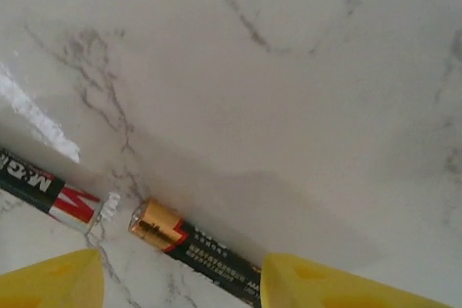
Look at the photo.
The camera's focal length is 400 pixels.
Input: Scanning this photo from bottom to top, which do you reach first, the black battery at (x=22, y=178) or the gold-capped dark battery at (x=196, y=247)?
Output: The gold-capped dark battery.
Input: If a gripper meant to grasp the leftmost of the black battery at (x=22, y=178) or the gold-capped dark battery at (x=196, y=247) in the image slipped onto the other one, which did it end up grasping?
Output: The gold-capped dark battery.
